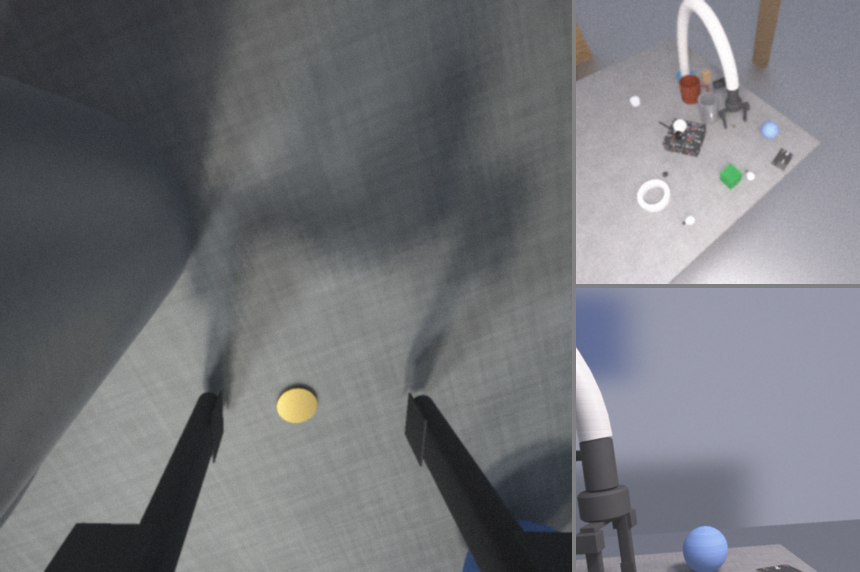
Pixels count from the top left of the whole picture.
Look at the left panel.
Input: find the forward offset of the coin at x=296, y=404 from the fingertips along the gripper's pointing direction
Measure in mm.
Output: 7
